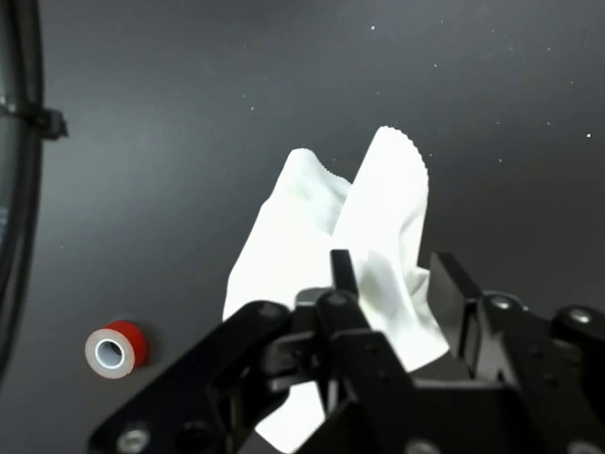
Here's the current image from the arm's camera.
the spot at (x=242, y=103)/the spot at (x=384, y=339) farther from lens ... The spot at (x=242, y=103)
the spot at (x=24, y=402)/the spot at (x=291, y=41) farther from lens ... The spot at (x=24, y=402)
the spot at (x=140, y=427)/the spot at (x=228, y=162) farther from lens ... The spot at (x=228, y=162)
the spot at (x=218, y=330) depth from viewpoint ... 11.2 cm
the spot at (x=218, y=330) → the spot at (x=24, y=402) length ... 51.9 cm
the spot at (x=291, y=41) to the spot at (x=228, y=162) dist ... 11.8 cm
